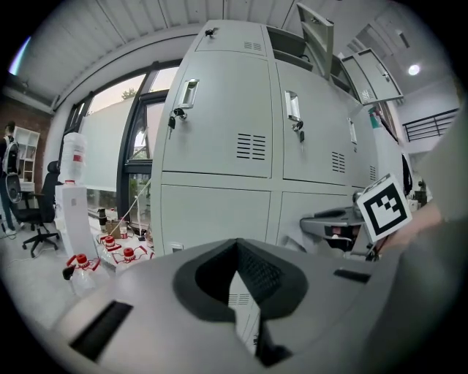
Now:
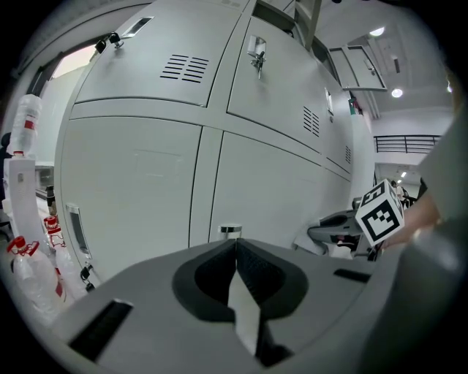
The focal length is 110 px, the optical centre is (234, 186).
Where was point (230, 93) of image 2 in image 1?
[283, 163]
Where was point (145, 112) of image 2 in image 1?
[233, 185]
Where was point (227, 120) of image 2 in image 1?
[284, 184]
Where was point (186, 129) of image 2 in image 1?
[260, 195]
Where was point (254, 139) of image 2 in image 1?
[301, 192]
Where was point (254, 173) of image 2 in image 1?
[301, 214]
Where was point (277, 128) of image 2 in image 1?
[314, 179]
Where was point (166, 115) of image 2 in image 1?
[248, 187]
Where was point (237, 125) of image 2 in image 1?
[290, 186]
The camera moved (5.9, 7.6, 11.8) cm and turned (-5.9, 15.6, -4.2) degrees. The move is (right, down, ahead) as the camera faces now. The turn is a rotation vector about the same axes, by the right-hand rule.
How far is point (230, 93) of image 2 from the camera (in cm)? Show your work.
Same point in image 1: (283, 163)
Lens distortion: too large to triangulate
Depth by eye ≈ 14.8 cm
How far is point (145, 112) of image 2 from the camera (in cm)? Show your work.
Same point in image 1: (233, 185)
Lens distortion: too large to triangulate
Depth by eye ≈ 11.1 cm
